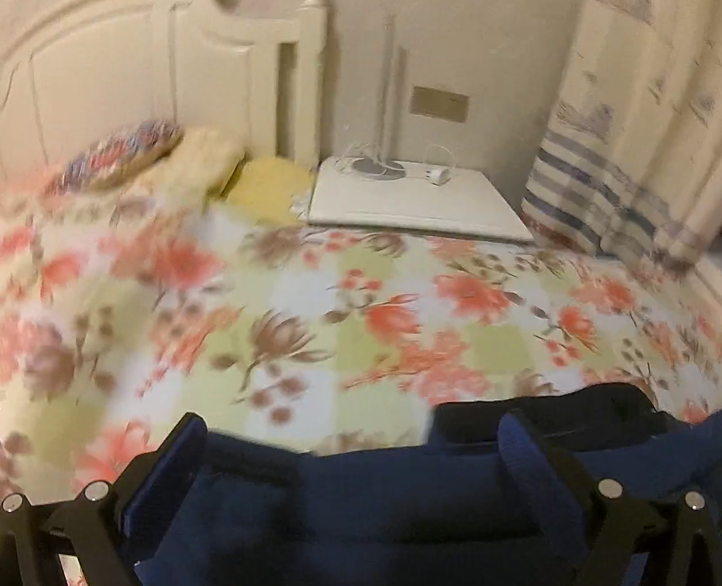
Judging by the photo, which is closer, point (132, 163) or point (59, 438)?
point (59, 438)

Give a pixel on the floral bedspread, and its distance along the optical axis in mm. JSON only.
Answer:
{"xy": [298, 307], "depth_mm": 311}

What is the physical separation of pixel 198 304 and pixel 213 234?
112mm

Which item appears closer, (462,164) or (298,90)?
(298,90)

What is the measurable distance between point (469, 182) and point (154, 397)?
3.238ft

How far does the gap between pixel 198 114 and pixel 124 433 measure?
1006 mm

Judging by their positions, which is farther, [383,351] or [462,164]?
[462,164]

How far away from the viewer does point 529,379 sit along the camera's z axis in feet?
0.89

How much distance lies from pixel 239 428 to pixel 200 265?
0.19 metres

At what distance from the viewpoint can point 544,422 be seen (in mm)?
211

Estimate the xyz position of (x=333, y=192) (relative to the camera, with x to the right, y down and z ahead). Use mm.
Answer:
(-67, -247, 841)

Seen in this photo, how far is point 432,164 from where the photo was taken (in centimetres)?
104.4

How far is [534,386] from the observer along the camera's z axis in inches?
10.45

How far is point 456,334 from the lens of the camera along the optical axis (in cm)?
30.3

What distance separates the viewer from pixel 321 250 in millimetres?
378

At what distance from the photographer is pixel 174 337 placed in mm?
267

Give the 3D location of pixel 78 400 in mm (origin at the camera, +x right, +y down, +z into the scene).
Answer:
(-204, 74, 187)

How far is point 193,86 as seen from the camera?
0.83 metres
